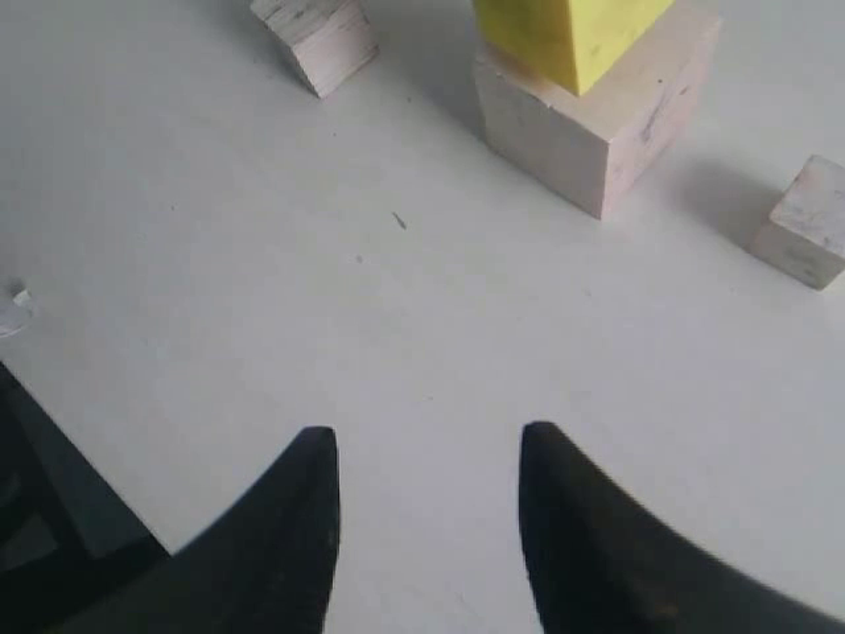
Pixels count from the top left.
(1) Counting pixel columns from the left edge, does the large block at (590, 144) sit in a higher-numbered column than the smallest cube at (799, 241)?
Solution: no
(2) Sweeping your gaze from the left side of the picture, which of the yellow cube at (571, 40) or the smallest cube at (799, 241) would you notice later?
Solution: the smallest cube
(3) If only the right half of the picture were blacked out, would the yellow cube at (571, 40) be mostly blacked out too?
Solution: yes
